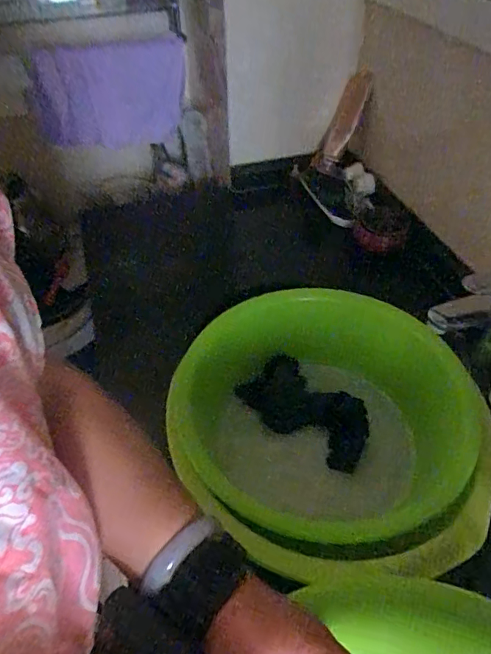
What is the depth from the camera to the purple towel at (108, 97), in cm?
105.1
